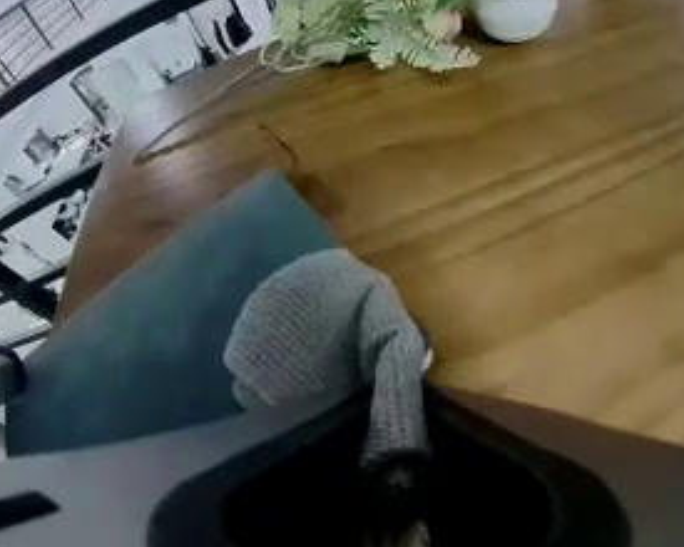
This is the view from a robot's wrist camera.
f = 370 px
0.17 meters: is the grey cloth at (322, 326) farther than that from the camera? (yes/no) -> no
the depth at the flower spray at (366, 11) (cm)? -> 23.7 centimeters
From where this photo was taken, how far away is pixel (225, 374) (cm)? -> 14.7 centimeters
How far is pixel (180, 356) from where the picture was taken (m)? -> 0.158 meters
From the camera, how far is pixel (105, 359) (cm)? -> 17.3 centimeters
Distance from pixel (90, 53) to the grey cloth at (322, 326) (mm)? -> 537 millimeters
